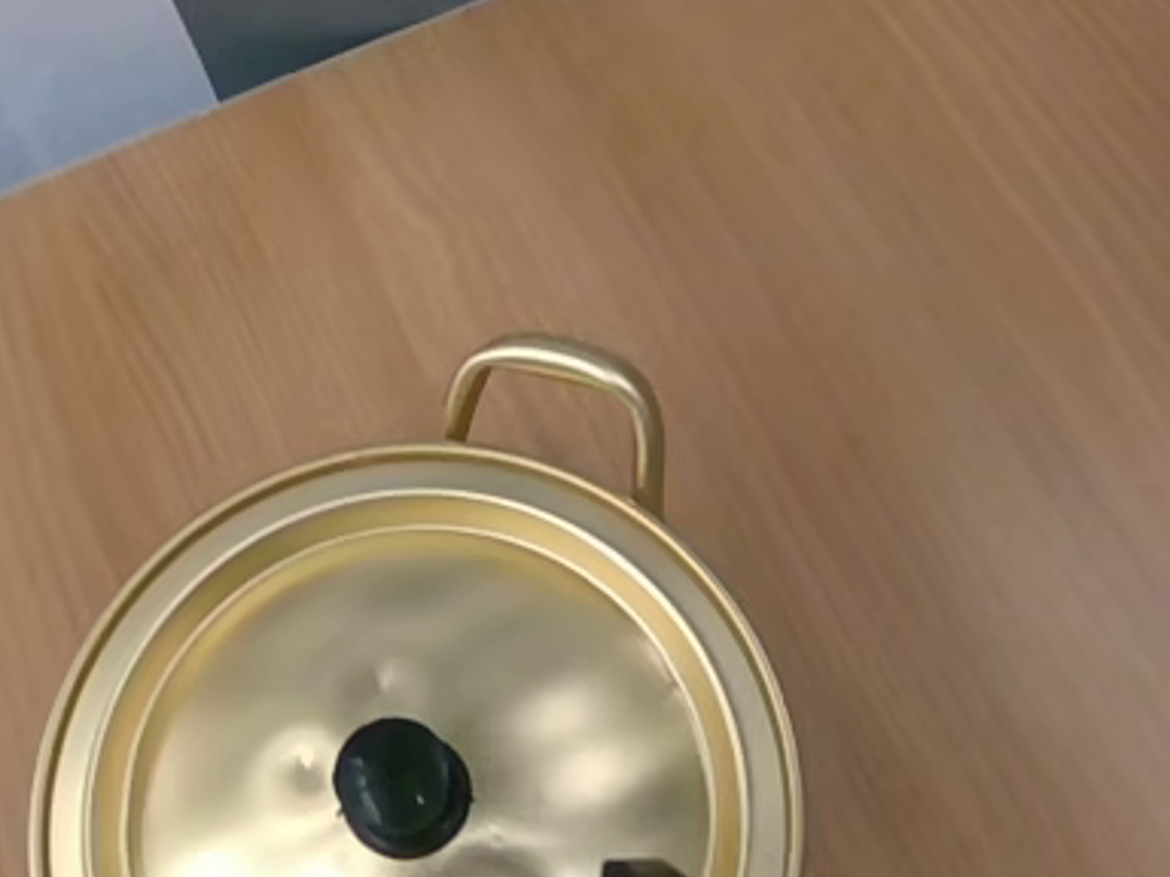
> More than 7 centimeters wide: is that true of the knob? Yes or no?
No.
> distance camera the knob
23.7 centimeters.
